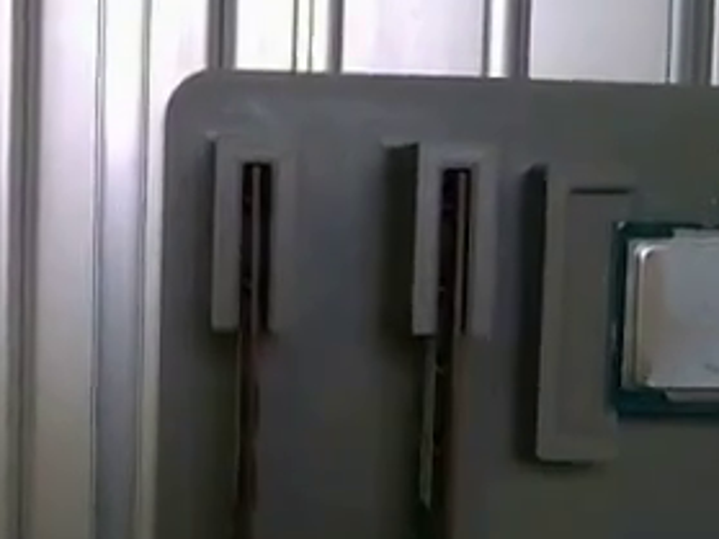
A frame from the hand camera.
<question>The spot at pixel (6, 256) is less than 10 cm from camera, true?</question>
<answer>no</answer>
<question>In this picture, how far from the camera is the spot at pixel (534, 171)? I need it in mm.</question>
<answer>It's about 207 mm away.</answer>
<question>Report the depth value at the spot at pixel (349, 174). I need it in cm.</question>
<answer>The spot at pixel (349, 174) sits about 20 cm away.</answer>
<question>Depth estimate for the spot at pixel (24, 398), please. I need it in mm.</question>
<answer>Around 202 mm.</answer>
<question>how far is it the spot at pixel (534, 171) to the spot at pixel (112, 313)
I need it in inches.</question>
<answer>Approximately 3 in.</answer>
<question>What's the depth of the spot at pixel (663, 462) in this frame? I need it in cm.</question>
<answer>Close to 22 cm.</answer>
